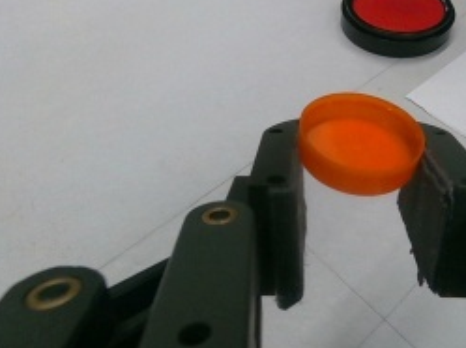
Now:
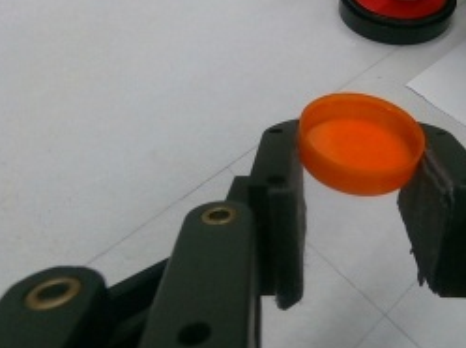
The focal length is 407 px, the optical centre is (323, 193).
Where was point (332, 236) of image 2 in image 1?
[333, 243]
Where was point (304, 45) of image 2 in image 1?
[307, 59]
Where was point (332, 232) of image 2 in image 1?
[333, 239]
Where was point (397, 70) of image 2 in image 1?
[397, 82]
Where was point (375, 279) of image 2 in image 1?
[374, 284]
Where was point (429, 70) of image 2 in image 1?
[428, 82]
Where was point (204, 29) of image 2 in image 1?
[211, 43]
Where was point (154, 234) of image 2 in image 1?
[162, 241]
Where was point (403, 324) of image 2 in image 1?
[401, 328]
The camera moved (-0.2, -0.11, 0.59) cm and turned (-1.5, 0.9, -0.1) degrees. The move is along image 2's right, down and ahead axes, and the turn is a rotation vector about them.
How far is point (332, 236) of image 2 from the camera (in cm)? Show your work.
Same point in image 1: (333, 243)
Lens distortion: small
Corrected for the turn = (333, 243) rotated by (1.5, -0.9, 0.1) degrees = (327, 232)
Parallax in x = 327 − 332 = -5 px, too small to triangulate
Depth ≈ 16.0 cm
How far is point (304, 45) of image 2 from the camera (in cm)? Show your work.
Same point in image 1: (307, 59)
Lens distortion: small
Corrected for the turn = (307, 59) rotated by (1.5, -0.9, 0.1) degrees = (301, 47)
Parallax in x = 301 − 304 = -3 px, too small to triangulate
Depth ≈ 22.6 cm
